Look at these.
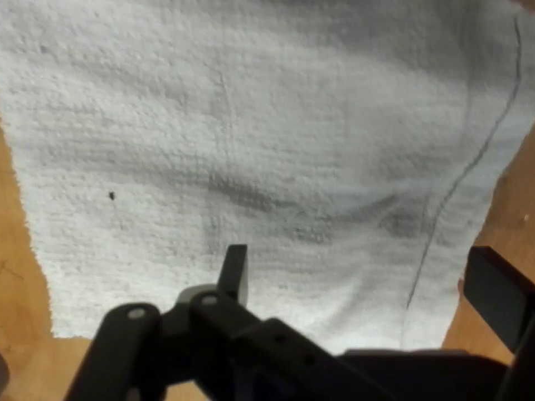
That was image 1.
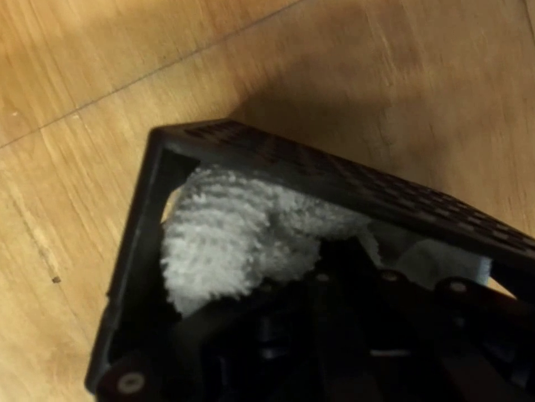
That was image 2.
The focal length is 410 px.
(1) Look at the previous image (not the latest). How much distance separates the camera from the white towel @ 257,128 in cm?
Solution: 17.6cm
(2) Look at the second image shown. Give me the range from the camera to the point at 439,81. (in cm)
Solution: 22.0cm
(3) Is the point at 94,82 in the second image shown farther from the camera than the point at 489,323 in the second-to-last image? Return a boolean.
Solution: true
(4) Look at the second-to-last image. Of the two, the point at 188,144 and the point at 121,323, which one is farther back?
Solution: the point at 188,144
